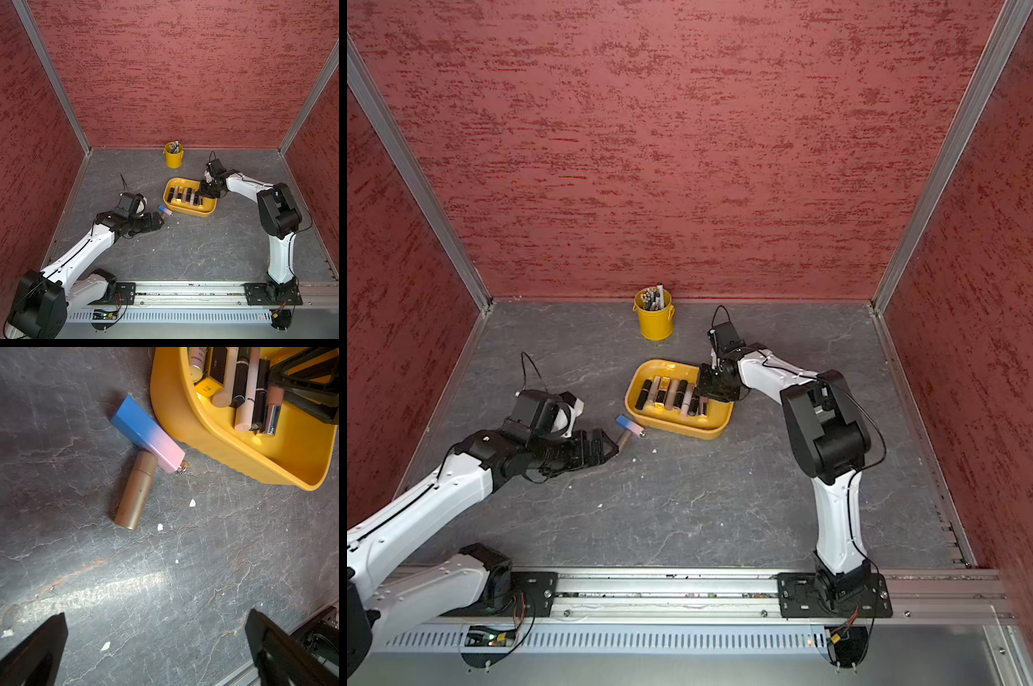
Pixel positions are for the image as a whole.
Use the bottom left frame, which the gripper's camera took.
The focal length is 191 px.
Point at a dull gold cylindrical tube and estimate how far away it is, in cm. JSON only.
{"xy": [136, 490], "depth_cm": 16.2}
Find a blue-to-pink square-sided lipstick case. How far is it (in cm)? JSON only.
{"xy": [147, 433], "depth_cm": 16.1}
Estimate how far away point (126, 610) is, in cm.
18.7
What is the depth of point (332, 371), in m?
0.189
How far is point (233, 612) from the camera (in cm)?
27.4
